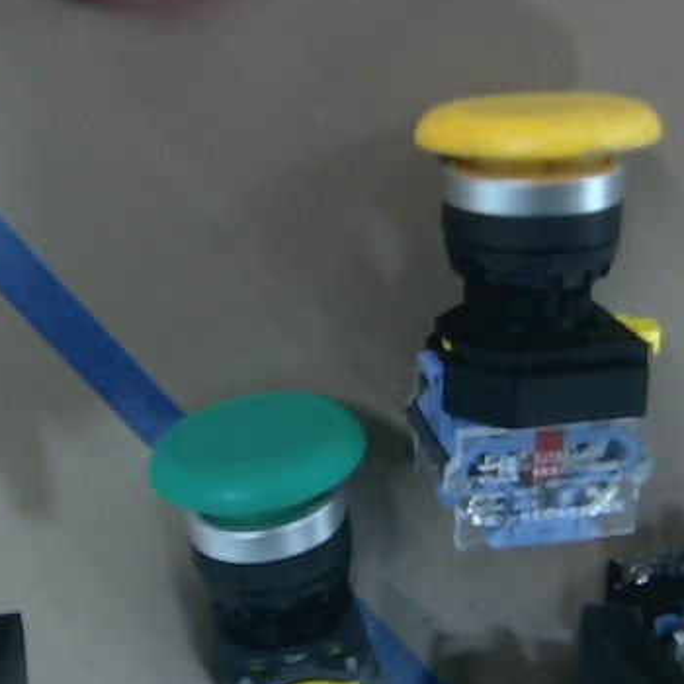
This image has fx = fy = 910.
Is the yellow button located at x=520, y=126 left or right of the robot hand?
right

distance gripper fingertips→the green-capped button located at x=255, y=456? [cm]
3.5

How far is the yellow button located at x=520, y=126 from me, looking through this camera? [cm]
13.4

